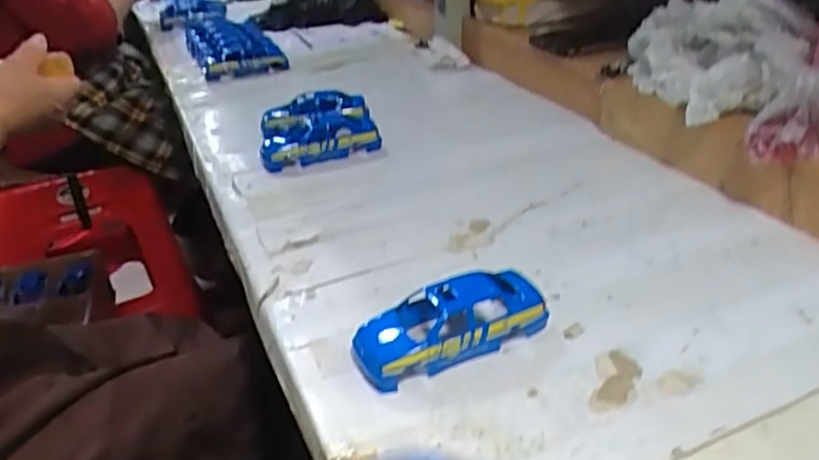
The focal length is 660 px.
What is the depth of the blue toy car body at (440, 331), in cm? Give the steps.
Edge pixels: (354, 361), (536, 288)
Physical span ≈ 12.9 cm
Apparent span = √((536 - 354)² + (361 - 288)²) = 196 px
Depth = focal length · physical span / apparent span = 660 · 12.9 / 196 = 43.4 cm
